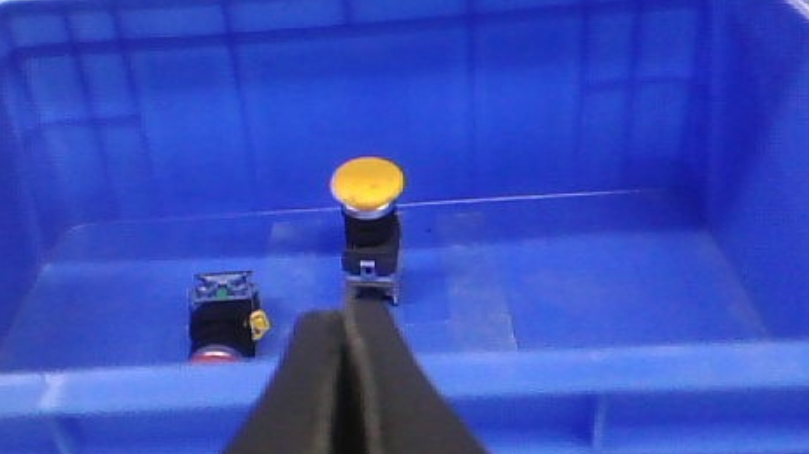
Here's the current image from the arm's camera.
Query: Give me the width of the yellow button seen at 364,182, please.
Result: 37 millimeters, roughly.
